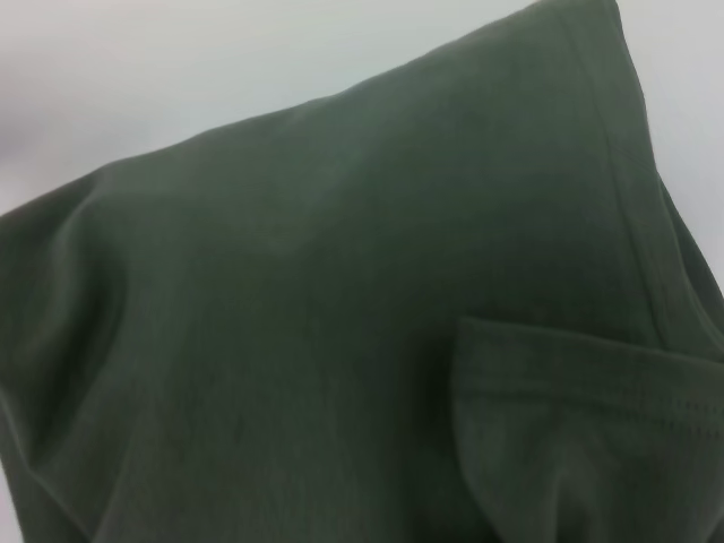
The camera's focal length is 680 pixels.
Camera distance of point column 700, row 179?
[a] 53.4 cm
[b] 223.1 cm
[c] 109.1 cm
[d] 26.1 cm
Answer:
[d] 26.1 cm
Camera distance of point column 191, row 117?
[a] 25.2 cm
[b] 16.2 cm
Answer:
[a] 25.2 cm
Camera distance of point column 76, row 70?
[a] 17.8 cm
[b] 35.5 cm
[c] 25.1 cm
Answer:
[c] 25.1 cm
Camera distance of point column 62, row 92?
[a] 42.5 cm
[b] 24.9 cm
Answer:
[b] 24.9 cm
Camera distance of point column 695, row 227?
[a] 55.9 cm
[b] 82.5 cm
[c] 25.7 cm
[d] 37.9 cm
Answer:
[c] 25.7 cm
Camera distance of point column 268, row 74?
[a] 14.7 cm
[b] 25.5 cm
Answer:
[b] 25.5 cm
